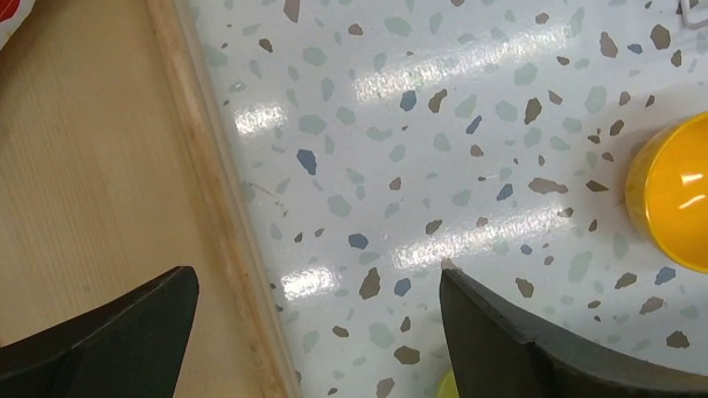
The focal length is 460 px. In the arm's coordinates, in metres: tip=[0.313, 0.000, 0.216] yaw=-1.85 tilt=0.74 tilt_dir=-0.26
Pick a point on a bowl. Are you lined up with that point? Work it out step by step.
Bowl: pixel (667, 177)
Going straight down, the gripper lands at: (331, 204)
Error right in the picture ≈ 0.251 m
Error up in the picture ≈ 0.024 m
Picture right, in the arm's axes = (cos(yaw), sin(yaw)) = (cos(-1.85), sin(-1.85)) = (-0.276, -0.961)
Picture up, in the arm's axes = (-sin(yaw), cos(yaw)) = (0.961, -0.276)
Move = error right × picture right + error up × picture up = 0.251 × (-0.276, -0.961) + 0.024 × (0.961, -0.276) = (-0.046, -0.248) m
Goal = tip + move = (0.313, 0.000) + (-0.046, -0.248) = (0.267, -0.248) m
Distance to move = √((-0.046)² + (-0.248)²) = 0.252 m
Lined up (within 0.02 m)? 0.252 ≥ 0.02, so no
